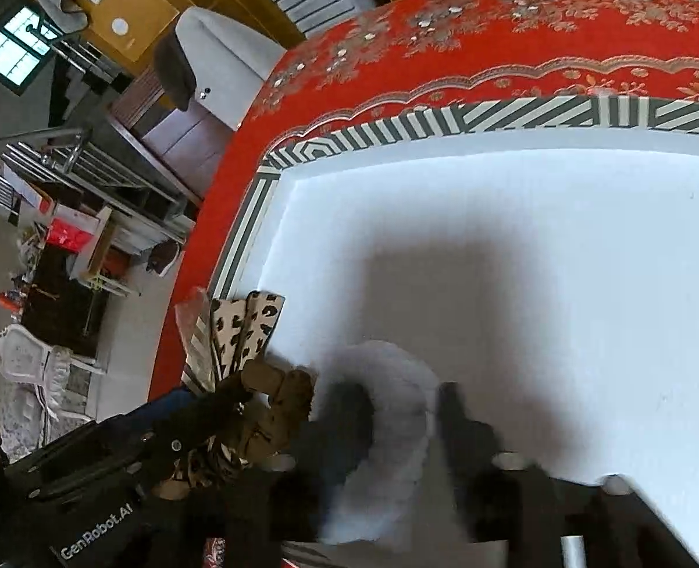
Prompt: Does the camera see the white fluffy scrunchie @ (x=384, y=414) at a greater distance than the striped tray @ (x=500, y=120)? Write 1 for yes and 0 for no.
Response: 0

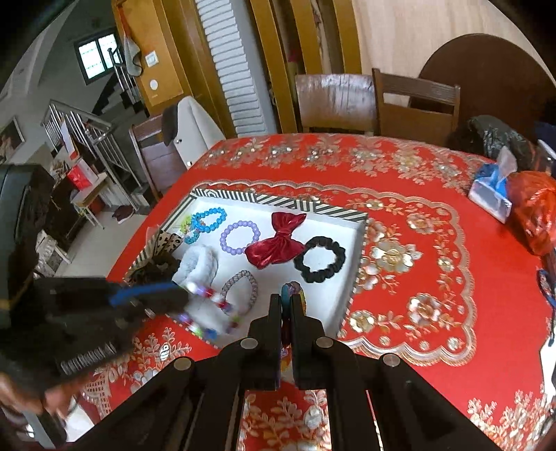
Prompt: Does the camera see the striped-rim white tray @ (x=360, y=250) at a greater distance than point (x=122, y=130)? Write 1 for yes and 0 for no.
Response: 0

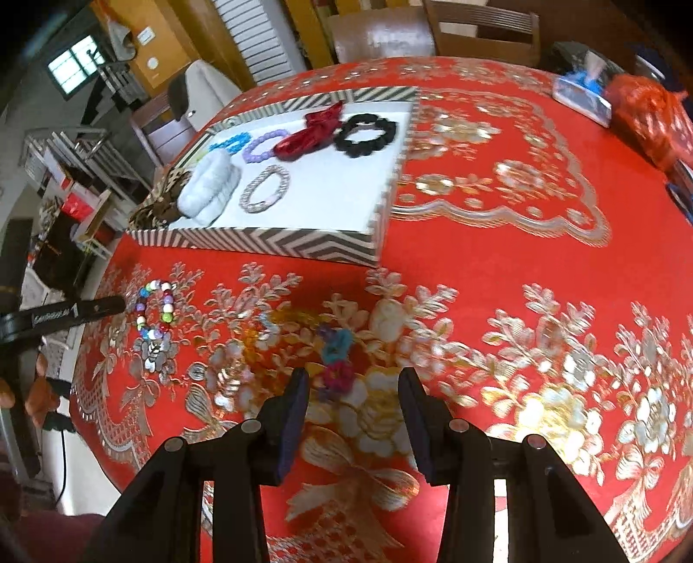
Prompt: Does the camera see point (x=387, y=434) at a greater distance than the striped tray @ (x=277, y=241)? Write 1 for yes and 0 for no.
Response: 0

